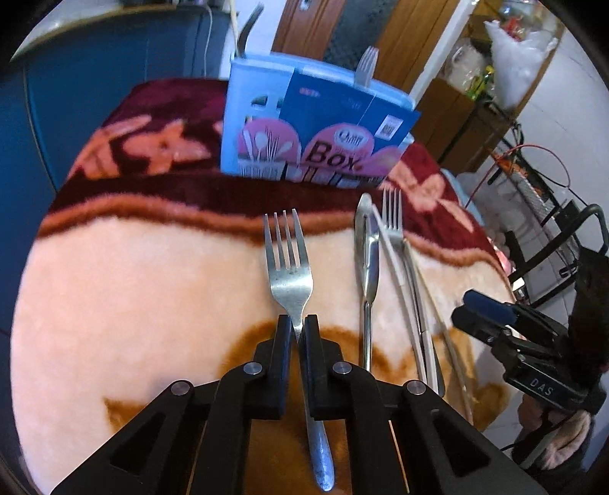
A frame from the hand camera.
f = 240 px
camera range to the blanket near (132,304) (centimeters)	11.4
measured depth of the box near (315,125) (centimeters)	17.0
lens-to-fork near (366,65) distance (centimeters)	16.4
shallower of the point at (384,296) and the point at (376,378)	point at (376,378)
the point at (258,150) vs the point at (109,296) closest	point at (109,296)
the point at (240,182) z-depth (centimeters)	19.8
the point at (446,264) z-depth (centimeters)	22.4
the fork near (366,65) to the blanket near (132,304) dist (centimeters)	26.4
